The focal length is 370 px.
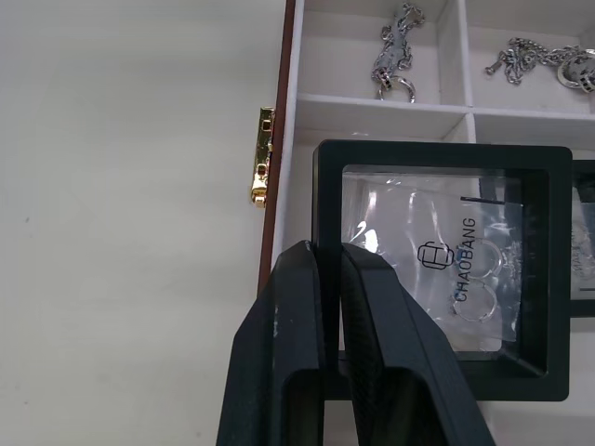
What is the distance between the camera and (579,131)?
0.18 metres

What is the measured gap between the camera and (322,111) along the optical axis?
16.4cm

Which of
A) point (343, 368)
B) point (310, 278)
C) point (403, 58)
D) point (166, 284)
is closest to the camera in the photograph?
point (310, 278)

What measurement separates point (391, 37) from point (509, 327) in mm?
174

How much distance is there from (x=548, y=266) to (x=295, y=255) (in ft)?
0.23

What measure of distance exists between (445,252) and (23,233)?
0.19 metres

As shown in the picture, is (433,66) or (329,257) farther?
(433,66)

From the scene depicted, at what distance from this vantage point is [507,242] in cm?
10.7

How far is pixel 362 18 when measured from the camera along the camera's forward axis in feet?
0.69

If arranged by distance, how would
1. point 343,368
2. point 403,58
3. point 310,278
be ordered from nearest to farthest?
point 310,278 → point 343,368 → point 403,58

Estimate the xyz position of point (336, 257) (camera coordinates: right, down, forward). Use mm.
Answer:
(11, 10, 97)

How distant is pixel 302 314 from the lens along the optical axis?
65 millimetres

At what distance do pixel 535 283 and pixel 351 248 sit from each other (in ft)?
0.18

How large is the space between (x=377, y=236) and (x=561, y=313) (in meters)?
0.05

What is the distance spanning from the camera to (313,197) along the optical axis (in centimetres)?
10.3

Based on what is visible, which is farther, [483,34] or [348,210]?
[483,34]

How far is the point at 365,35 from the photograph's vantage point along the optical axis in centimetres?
20.9

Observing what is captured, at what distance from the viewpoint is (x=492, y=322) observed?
0.336ft

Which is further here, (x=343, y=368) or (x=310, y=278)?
(x=343, y=368)

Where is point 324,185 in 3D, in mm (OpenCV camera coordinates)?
(8, -10, 99)

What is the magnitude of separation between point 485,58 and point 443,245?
0.523ft

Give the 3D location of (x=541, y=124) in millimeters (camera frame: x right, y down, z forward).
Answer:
(123, -48, 180)

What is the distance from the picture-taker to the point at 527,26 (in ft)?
0.68
